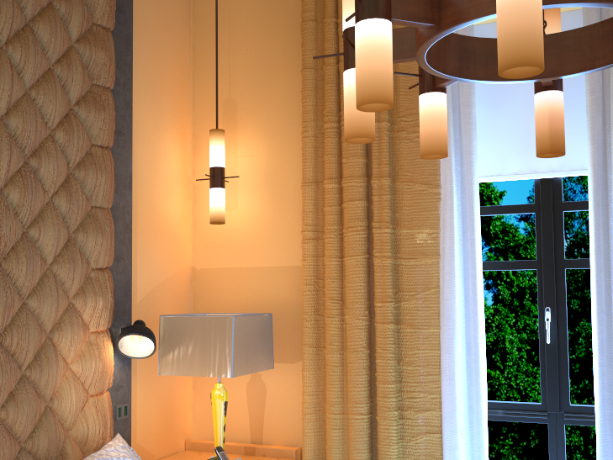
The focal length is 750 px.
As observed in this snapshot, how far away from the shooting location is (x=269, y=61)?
14.3 feet

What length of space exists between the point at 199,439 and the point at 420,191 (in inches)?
76.1

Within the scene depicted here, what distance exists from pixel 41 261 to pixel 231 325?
945mm

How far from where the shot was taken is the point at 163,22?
4270 mm

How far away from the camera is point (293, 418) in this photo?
4130 millimetres

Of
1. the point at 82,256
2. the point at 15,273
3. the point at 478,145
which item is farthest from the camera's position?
the point at 478,145

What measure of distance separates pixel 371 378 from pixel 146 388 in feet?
3.91

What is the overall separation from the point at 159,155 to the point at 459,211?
1666 millimetres

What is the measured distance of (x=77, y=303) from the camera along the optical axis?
3.32 metres

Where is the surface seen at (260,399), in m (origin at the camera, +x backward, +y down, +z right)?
(-4.21, 0.96, -0.26)

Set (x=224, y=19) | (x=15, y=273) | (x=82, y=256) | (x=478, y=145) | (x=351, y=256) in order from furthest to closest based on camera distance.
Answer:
1. (x=224, y=19)
2. (x=478, y=145)
3. (x=351, y=256)
4. (x=82, y=256)
5. (x=15, y=273)

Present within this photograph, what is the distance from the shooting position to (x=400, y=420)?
3.77m

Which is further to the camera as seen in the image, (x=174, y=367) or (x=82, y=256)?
(x=174, y=367)

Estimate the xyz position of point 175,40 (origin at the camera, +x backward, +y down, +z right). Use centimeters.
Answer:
(-438, -111, -77)

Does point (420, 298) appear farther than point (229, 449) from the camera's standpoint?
No

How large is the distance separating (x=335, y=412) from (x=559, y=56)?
2231 mm

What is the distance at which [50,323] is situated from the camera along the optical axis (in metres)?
3.13

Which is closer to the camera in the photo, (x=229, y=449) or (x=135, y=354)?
(x=135, y=354)

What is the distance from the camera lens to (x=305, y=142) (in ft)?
13.2

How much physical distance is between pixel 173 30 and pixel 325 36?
96cm

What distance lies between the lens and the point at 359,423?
376 centimetres

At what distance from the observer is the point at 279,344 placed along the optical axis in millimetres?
4194

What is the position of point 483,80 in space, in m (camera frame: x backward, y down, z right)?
(-2.24, -0.44, 0.52)
